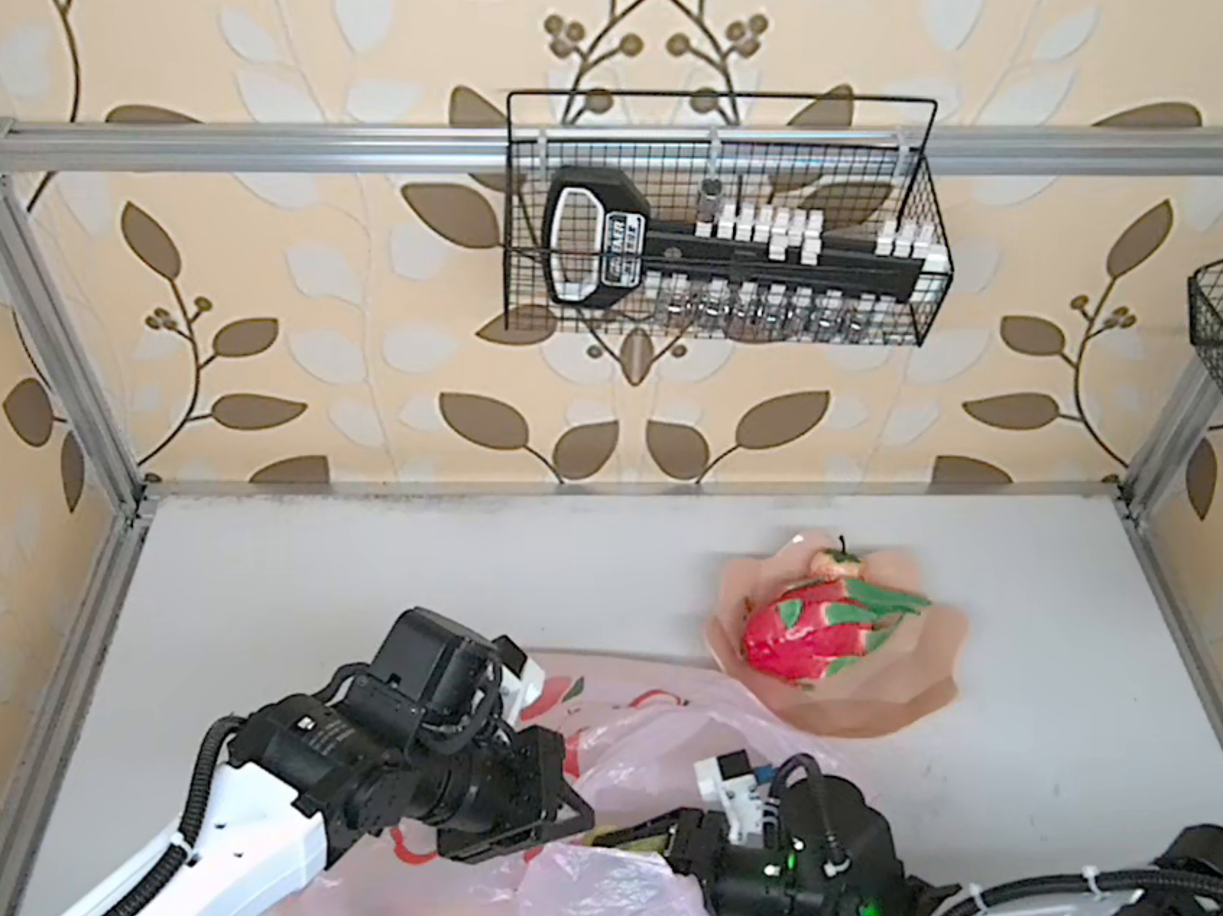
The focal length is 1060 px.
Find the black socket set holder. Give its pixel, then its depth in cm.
(606, 243), 85.6 cm
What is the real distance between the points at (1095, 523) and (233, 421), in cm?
98.5
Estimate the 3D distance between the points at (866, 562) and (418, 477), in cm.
52.3
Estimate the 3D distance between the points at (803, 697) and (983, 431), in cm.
41.3
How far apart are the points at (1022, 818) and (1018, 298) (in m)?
0.515
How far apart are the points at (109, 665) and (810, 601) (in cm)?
71.0
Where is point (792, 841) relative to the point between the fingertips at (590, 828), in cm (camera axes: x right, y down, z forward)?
13.1, -0.5, -6.4
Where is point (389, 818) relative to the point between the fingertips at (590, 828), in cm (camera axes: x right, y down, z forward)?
-11.4, -4.4, -17.5
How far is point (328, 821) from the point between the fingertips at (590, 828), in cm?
26.9
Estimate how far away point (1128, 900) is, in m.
0.519
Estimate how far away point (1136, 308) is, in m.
1.074
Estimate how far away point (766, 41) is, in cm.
87.6
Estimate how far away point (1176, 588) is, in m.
1.195
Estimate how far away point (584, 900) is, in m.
0.704
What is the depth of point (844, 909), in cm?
69.6
